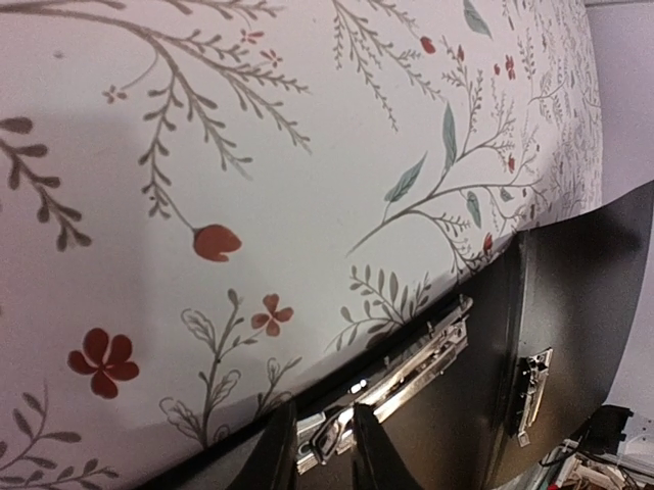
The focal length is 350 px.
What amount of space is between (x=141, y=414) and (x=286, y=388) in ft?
0.145

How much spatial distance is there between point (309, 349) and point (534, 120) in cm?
22.0

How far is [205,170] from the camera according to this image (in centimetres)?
7.6

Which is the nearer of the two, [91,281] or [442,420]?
[91,281]

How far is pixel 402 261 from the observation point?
0.125m

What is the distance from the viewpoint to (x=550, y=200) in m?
0.246

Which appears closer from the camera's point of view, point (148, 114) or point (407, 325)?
point (148, 114)

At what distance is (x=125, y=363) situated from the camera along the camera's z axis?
0.068 metres

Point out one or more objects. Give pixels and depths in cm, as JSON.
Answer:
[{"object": "silver clip", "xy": [419, 358], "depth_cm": 13.0}]

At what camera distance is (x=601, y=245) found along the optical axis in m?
0.246

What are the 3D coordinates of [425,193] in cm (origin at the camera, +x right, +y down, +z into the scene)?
(3.9, -1.8, 12.9)

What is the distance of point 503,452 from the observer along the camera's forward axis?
0.264m

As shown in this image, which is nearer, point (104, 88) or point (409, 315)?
point (104, 88)

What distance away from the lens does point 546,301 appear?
0.223 metres

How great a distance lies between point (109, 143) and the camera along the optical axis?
0.201 ft

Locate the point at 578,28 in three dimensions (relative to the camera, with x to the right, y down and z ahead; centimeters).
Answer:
(36.8, -30.6, 34.4)

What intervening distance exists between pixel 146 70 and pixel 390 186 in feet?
0.272

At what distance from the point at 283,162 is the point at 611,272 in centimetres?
35.3
